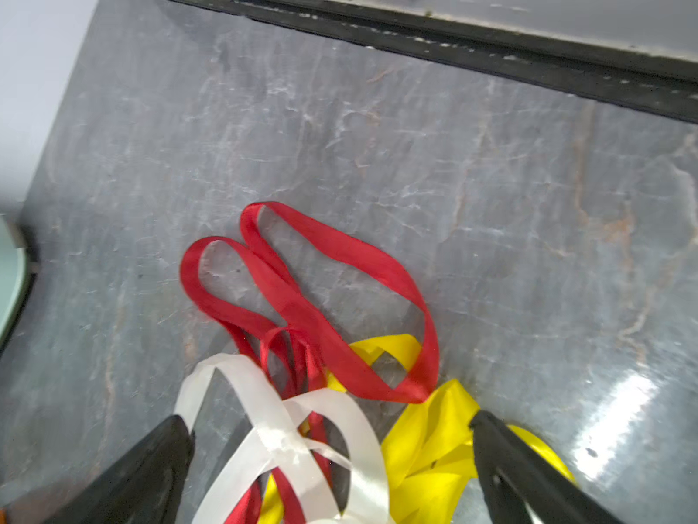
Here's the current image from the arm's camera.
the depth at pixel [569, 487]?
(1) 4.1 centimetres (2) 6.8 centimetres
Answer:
2
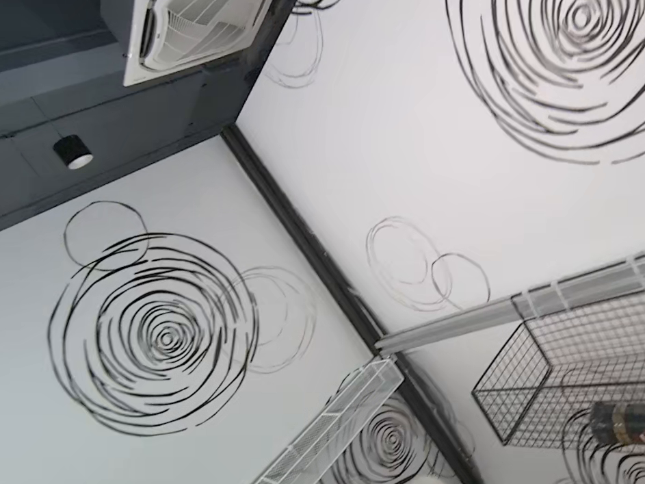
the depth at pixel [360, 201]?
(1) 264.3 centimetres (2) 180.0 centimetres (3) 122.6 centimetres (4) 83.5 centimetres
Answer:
4
